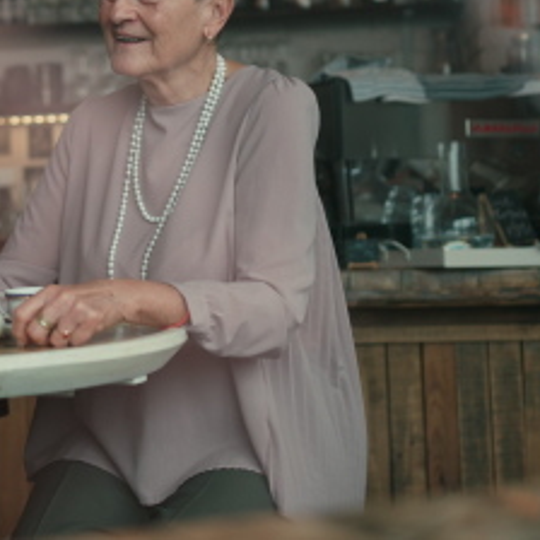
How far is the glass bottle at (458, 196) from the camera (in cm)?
401.0
